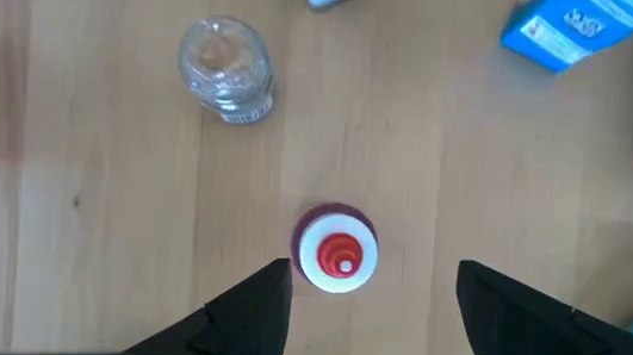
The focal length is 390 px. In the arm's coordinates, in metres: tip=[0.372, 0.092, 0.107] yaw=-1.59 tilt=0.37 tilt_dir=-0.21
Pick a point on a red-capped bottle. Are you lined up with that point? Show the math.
Red-capped bottle: at (339, 254)
Where the gripper would land: (370, 266)
Offset right in the image ~ -0.011 m
Offset up in the image ~ 0.005 m
Image right, in the arm's axes = (cos(yaw), sin(yaw)) = (cos(-1.59), sin(-1.59)) = (-0.019, -1.000)
Image up, in the arm's axes = (-sin(yaw), cos(yaw)) = (1.000, -0.019)
Move = offset right * image right + offset up * image up = -0.011 * (-0.019, -1.000) + 0.005 * (1.000, -0.019) = (0.005, 0.011) m
Target = tip + move = (0.372, 0.092) + (0.005, 0.011) = (0.377, 0.103) m
Distance to move = sqrt(0.005**2 + 0.011**2) = 0.012 m
Lined up (within 0.02 m)? 0.012 < 0.02, so yes
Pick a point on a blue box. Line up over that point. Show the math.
Blue box: at (583, 27)
Where the gripper would land: (370, 266)
Offset right in the image ~ 0.110 m
Offset up in the image ~ 0.108 m
Image right, in the arm's axes = (cos(yaw), sin(yaw)) = (cos(-1.59), sin(-1.59)) = (-0.019, -1.000)
Image up, in the arm's axes = (-sin(yaw), cos(yaw)) = (1.000, -0.019)
Move = offset right * image right + offset up * image up = 0.110 * (-0.019, -1.000) + 0.108 * (1.000, -0.019) = (0.106, -0.112) m
Target = tip + move = (0.372, 0.092) + (0.106, -0.112) = (0.478, -0.020) m
Distance to move = sqrt(0.106**2 + (-0.112)**2) = 0.154 m
Lined up before the move (within 0.02 m)? 0.154 >= 0.02, so no
